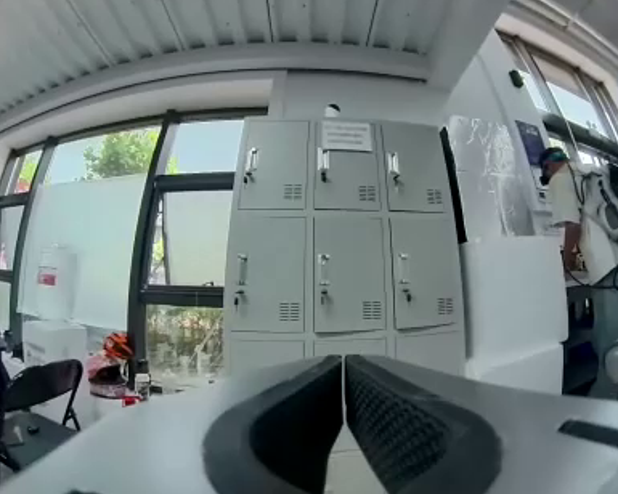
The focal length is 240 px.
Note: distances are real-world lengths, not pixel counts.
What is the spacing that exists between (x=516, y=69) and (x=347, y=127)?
2489mm

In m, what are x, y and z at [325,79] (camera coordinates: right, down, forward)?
(0.090, -1.231, 1.559)

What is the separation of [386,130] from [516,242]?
0.75 metres

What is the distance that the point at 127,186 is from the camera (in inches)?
68.84

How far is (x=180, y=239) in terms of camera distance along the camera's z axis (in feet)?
5.62

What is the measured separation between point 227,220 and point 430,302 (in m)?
1.43

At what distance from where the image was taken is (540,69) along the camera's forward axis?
201.0 cm

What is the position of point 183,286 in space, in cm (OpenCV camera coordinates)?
(-85.1, 26.7, 157.6)

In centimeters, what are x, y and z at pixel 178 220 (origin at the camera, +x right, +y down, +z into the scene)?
(-97.8, -19.3, 173.7)

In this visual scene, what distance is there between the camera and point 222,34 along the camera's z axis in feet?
4.74

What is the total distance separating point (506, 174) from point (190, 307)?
2.04m

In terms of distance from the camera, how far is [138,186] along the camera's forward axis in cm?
174.5

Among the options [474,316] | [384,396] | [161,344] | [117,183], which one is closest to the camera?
[384,396]

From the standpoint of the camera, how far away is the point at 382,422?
0.235ft

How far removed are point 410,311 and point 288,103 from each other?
4.917 ft

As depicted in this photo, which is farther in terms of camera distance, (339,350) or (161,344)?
(161,344)

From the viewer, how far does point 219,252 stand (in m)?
1.68

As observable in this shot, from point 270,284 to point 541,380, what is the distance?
3.907 feet

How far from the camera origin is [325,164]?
93.7 centimetres

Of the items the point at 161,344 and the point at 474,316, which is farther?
the point at 161,344

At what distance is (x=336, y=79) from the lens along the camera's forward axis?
155.8 centimetres

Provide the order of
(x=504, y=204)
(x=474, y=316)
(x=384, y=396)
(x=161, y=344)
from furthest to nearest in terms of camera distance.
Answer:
1. (x=161, y=344)
2. (x=504, y=204)
3. (x=474, y=316)
4. (x=384, y=396)

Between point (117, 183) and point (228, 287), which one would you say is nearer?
point (228, 287)
